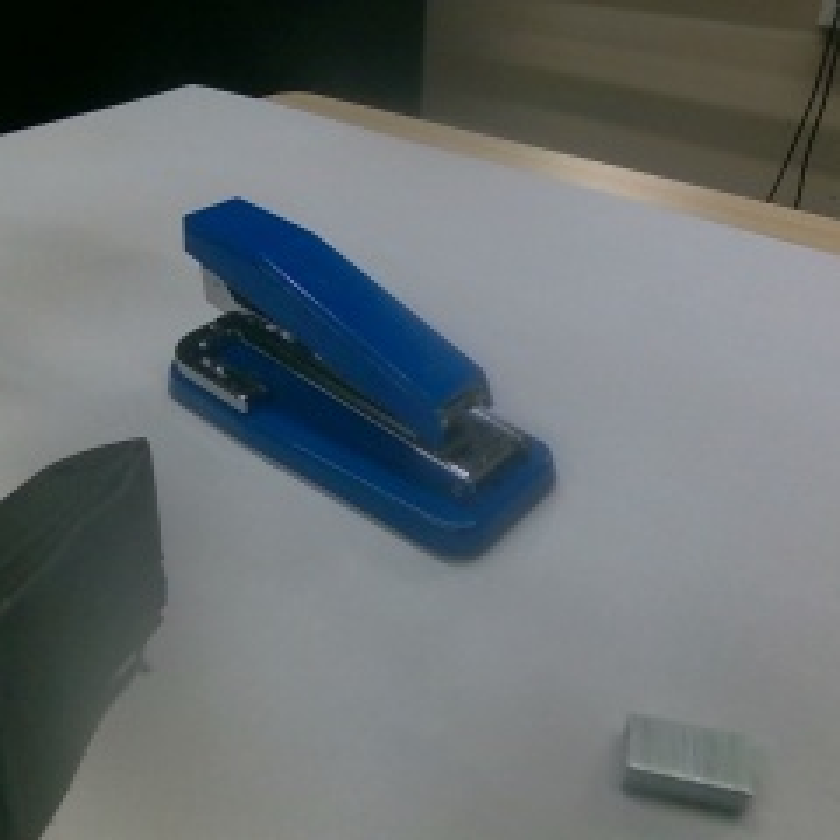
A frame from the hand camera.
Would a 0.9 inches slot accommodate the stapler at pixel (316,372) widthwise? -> No
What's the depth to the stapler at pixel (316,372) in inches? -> About 9.1 inches
